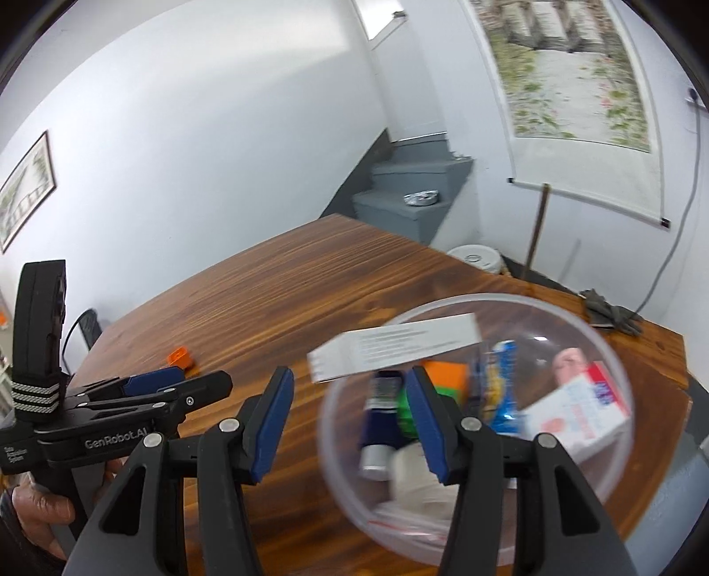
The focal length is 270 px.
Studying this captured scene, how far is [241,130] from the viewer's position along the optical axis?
59.62 inches

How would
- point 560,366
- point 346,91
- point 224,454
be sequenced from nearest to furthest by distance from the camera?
1. point 224,454
2. point 560,366
3. point 346,91

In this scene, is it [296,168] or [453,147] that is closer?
[453,147]

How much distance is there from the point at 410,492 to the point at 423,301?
23.4cm

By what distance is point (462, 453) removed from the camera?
0.066m

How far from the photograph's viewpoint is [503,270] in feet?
3.925

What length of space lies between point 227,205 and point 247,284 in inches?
58.66

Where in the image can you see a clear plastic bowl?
(616, 367)

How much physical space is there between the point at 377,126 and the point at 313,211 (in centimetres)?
86.3

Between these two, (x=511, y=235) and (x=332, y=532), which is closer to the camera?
(x=332, y=532)

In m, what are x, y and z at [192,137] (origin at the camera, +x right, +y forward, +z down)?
(-1.084, 1.407, -1.150)

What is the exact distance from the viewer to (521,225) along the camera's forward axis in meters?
1.073

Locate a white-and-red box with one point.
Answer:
[581,414]

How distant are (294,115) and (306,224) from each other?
133.8cm

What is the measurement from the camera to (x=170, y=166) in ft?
4.708

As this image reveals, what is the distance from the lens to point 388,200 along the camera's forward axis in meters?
1.609

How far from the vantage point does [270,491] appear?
6.39 inches

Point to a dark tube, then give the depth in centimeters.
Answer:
[380,412], 17.4 centimeters

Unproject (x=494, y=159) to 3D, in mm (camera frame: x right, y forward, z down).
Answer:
(697, 1035, -687)

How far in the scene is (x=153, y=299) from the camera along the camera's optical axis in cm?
74.2
